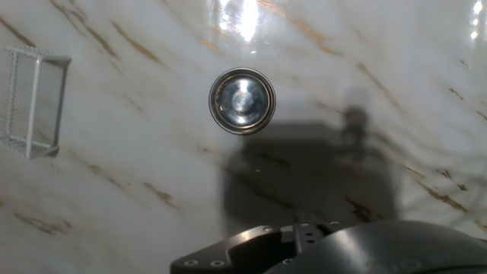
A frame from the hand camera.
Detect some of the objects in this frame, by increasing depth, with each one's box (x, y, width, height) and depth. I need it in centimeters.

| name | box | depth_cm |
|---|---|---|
| white wire mesh basket | [0, 46, 71, 113] | 40.8 |
| round metal bowl | [209, 68, 66, 67] | 41.1 |

